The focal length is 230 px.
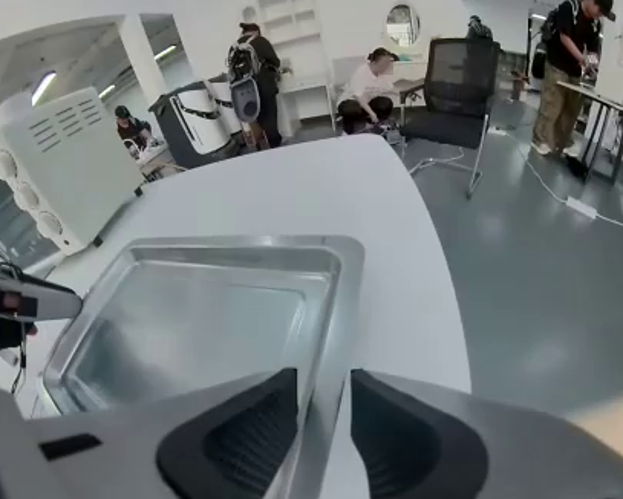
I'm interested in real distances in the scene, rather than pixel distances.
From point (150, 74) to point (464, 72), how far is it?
349.7cm

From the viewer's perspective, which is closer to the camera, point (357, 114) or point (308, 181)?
point (308, 181)

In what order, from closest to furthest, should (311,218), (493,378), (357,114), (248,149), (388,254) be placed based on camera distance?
(388,254)
(311,218)
(493,378)
(357,114)
(248,149)

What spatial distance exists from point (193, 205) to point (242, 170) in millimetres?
113

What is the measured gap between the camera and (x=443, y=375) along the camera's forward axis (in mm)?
116

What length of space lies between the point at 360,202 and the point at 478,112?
1.579 meters

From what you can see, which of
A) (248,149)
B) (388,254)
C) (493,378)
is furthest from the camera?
(248,149)

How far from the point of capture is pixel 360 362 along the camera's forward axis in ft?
0.449

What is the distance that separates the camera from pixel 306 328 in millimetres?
135

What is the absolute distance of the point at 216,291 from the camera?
16.0 centimetres

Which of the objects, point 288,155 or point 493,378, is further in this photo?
point 493,378

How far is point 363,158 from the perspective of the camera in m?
0.331

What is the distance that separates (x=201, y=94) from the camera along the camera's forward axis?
226.7 cm

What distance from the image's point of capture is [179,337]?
0.146m

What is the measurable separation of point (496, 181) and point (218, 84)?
336.0cm

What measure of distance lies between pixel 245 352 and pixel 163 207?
0.384 m

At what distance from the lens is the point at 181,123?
7.619 feet

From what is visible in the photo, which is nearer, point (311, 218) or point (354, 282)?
point (354, 282)

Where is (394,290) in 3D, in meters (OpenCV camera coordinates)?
(0.063, 0.031, 0.167)

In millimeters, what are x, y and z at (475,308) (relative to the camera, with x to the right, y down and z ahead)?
(760, 272, 906)

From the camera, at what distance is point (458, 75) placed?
112.0cm

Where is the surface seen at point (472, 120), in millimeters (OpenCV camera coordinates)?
(1032, -851, 1191)

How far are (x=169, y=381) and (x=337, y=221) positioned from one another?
0.676 feet
